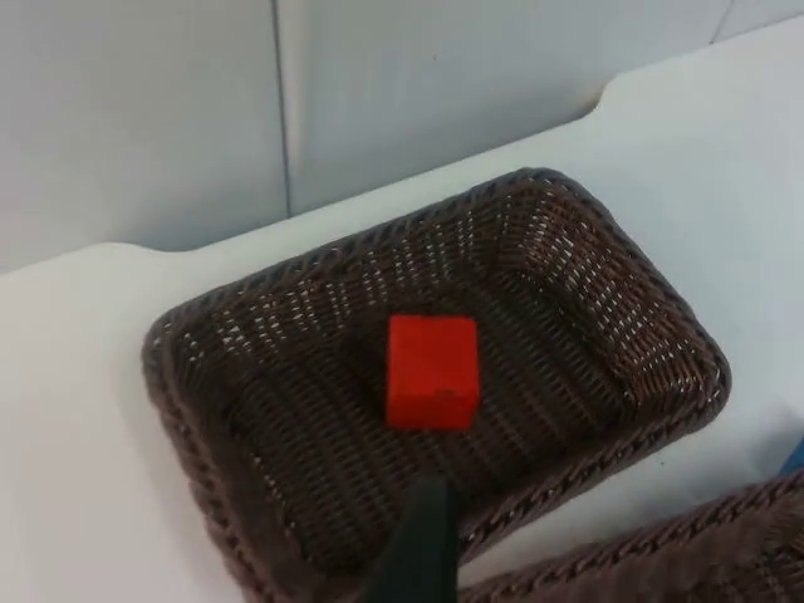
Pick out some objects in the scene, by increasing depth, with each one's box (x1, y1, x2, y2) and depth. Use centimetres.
- red cube: [387, 315, 480, 431]; 41.3 cm
- brown wicker basket: [461, 471, 804, 603]; 42.6 cm
- brown wicker basket: [143, 170, 730, 602]; 46.1 cm

